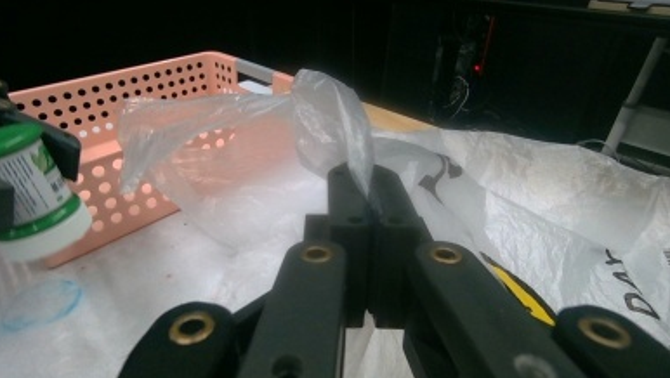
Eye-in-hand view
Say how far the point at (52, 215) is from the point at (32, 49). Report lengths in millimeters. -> 1059 millimeters
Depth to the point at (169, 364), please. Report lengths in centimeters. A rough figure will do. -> 5 centimeters
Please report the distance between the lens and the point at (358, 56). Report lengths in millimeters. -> 1541 millimeters
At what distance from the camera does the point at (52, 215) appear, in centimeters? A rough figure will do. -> 17 centimeters
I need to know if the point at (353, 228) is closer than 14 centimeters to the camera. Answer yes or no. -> yes
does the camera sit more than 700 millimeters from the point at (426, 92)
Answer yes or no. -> yes
